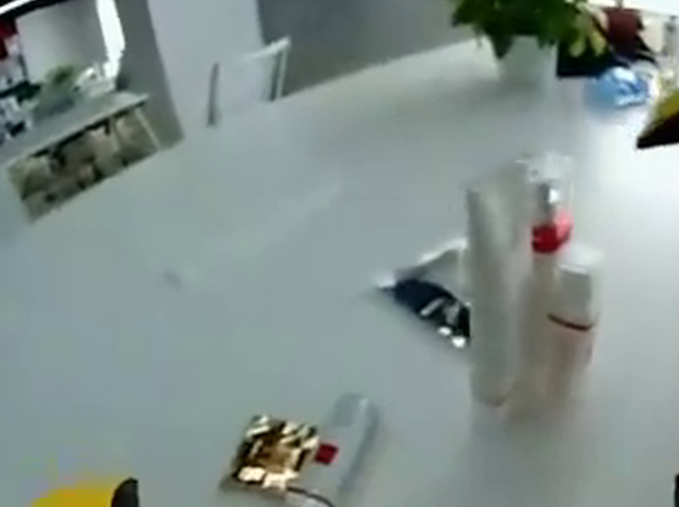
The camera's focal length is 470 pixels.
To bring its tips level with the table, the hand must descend 16 centimetres.
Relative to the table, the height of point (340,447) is 3 centimetres.
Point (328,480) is 3 centimetres above the table.
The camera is 27 centimetres above the table.
